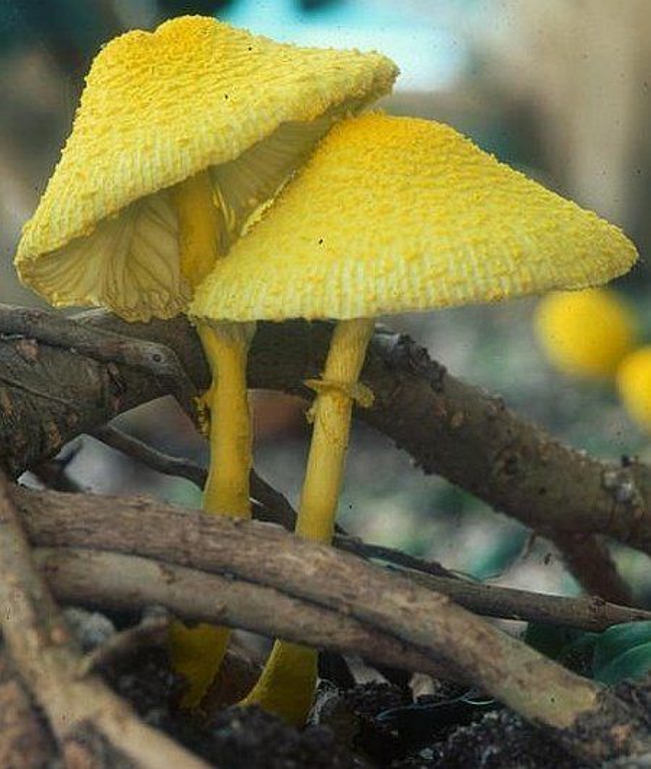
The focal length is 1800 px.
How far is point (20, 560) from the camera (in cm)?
16.3
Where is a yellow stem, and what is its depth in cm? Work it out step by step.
Location: (222, 422)
Endpoints: (196, 704), (209, 175)
Size in the image = √((209 − 196)² + (704 − 175)²) = 529 px
True size ≈ 5.7 cm
Depth = focal length × true size / size in the image = 1800 × 5.7 / 529 = 19.4 cm
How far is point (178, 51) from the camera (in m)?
0.187
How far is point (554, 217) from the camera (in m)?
0.181
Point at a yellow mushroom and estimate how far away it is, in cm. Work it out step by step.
Location: (184, 201)
Endpoints: (190, 698), (207, 22)
Size in the image = √((207 − 190)² + (698 − 22)²) = 676 px
True size ≈ 7.0 cm
Depth = focal length × true size / size in the image = 1800 × 7.0 / 676 = 18.6 cm
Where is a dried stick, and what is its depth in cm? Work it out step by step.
Location: (459, 591)
Endpoints: (94, 435), (650, 617)
Size in the image = √((650 − 94)² + (617 − 435)²) = 585 px
True size ≈ 6.6 cm
Depth = focal length × true size / size in the image = 1800 × 6.6 / 585 = 20.3 cm
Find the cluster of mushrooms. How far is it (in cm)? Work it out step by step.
Location: (282, 242)
Endpoints: (184, 22), (305, 716)
Size in the image = √((305 − 184)² + (716 − 22)²) = 704 px
True size ≈ 7.1 cm
Depth = focal length × true size / size in the image = 1800 × 7.1 / 704 = 18.2 cm
